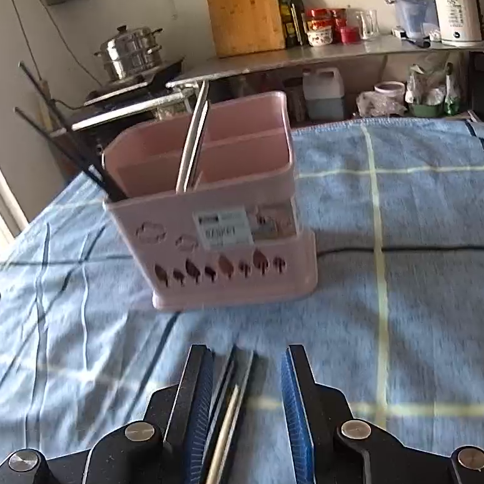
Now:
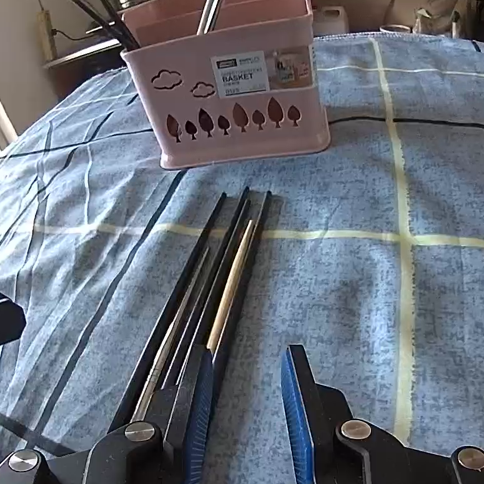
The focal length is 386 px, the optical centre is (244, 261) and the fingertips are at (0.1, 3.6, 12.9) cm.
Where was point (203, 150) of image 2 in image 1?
[192, 294]
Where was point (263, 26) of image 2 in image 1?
[242, 183]
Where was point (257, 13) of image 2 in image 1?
[239, 156]
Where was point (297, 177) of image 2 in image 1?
[283, 333]
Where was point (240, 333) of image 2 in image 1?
out of view
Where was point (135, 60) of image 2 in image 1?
[118, 213]
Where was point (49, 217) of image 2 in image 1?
[50, 355]
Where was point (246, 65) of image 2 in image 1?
[228, 221]
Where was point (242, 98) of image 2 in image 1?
[226, 250]
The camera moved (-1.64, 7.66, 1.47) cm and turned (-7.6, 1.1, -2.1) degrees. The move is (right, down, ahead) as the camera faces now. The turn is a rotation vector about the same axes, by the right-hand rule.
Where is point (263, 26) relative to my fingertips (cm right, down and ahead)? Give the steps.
Match in image 1: (242, 183)
Lens distortion: too large to triangulate
Estimated depth ≈ 22.9 cm
Right of the camera ≈ 1.3 cm
Down from the camera ≈ -16.1 cm
From the fingertips = (right, down, depth) − fingertips = (1.3, -16.1, 22.9) − (0.1, 3.6, 12.9) = (1.2, -19.7, 10.0) cm
Would the fingertips close on that exact spot? no
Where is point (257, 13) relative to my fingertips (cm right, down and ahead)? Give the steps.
Match in image 1: (239, 156)
Lens distortion: too large to triangulate
Estimated depth ≈ 25.7 cm
Right of the camera ≈ 1.1 cm
Down from the camera ≈ -19.5 cm
From the fingertips = (right, down, depth) − fingertips = (1.1, -19.5, 25.7) − (0.1, 3.6, 12.9) = (1.0, -23.1, 12.8) cm
Would the fingertips close on that exact spot? no
